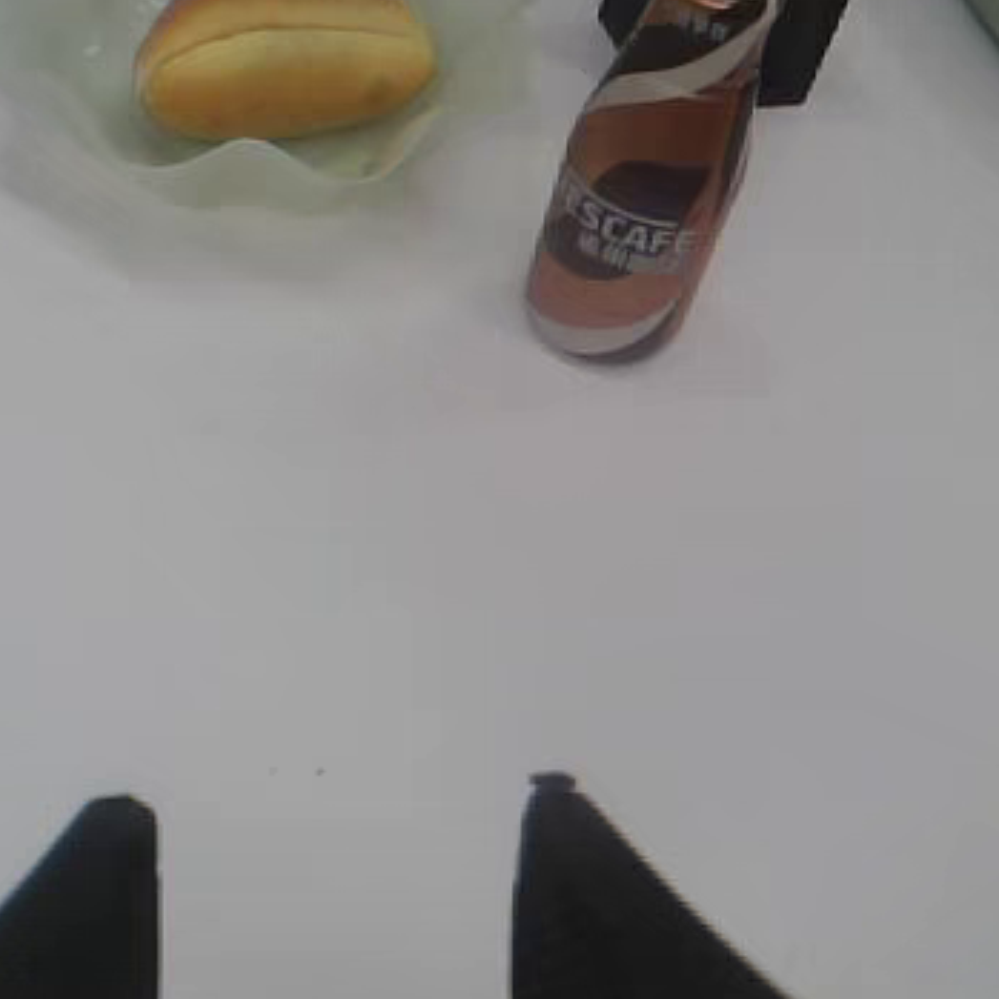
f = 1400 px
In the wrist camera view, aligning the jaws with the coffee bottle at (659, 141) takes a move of 9.8 cm to the right and 2.9 cm up.
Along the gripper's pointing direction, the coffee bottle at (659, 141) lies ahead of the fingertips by 33.0 cm.
